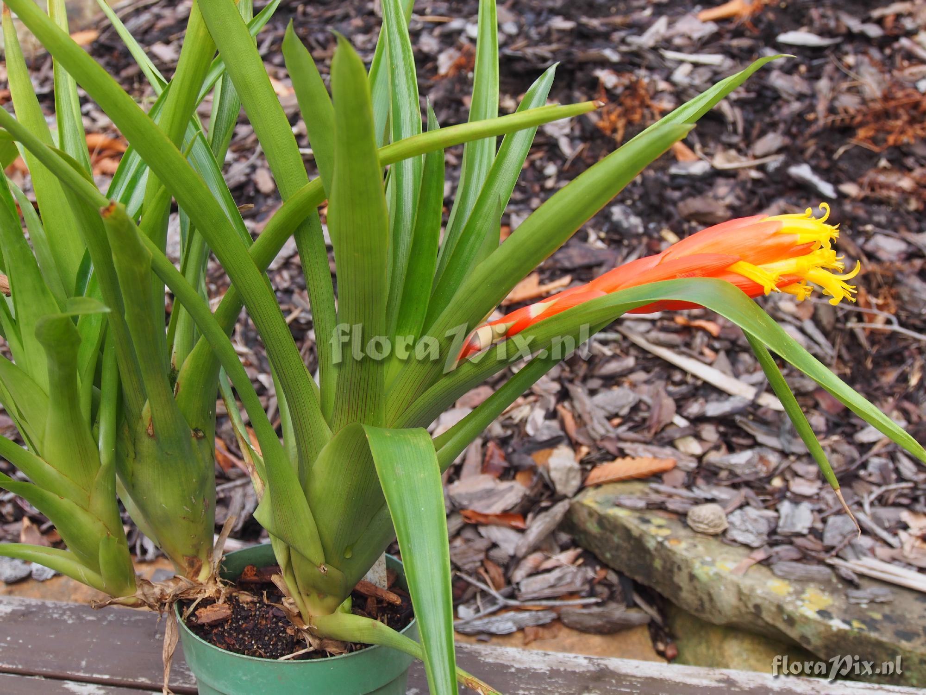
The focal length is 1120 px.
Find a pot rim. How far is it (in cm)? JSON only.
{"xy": [277, 660], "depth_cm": 73.5}
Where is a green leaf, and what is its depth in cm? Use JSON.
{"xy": [389, 156], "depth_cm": 60.1}
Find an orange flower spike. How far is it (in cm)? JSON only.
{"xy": [718, 258], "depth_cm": 63.8}
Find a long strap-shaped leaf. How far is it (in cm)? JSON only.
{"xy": [274, 458], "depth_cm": 69.2}
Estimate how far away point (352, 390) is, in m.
0.676
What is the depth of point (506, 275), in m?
0.625
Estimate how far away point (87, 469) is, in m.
0.732
